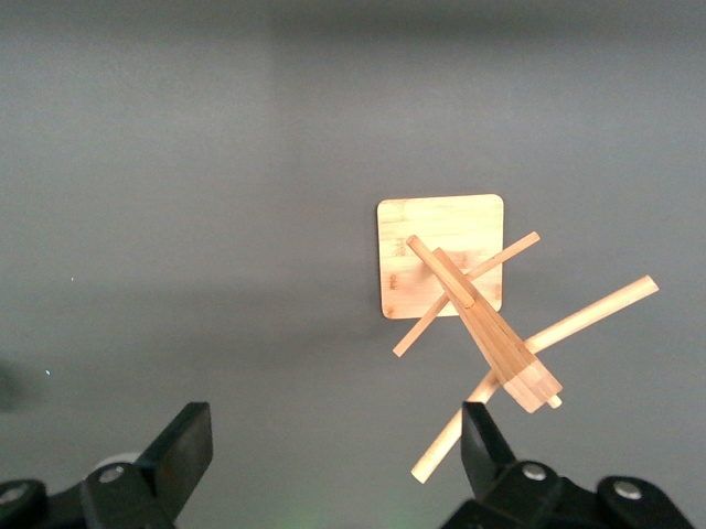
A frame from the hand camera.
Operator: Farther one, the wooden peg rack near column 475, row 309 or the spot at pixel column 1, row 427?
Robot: The spot at pixel column 1, row 427.
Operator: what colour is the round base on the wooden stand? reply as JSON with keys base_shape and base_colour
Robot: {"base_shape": "square with rounded corners, not round", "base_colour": "light wood"}
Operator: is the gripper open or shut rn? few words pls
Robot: Open, jaws apart
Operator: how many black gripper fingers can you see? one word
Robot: Two
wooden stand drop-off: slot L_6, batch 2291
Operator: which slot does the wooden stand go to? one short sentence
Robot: The wooden stand goes to slot L_6.
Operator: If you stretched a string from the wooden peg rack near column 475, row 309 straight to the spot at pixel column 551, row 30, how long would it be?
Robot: 0.392 meters.
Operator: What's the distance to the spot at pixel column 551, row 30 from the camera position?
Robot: 0.513 meters.
